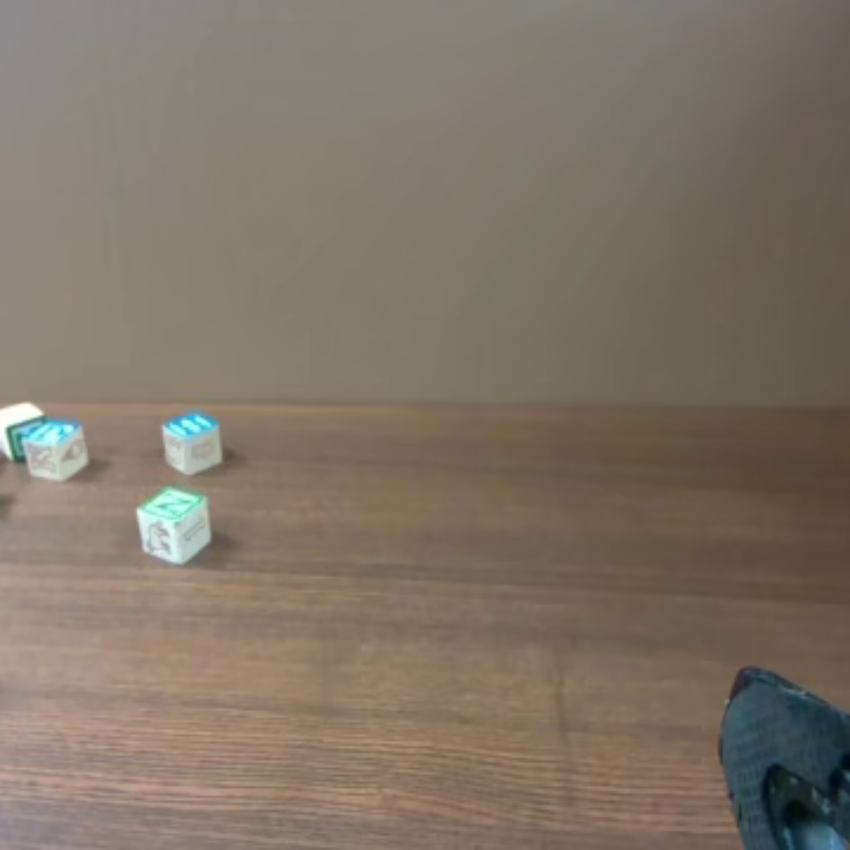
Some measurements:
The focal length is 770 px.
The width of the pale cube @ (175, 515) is 0.038 m.
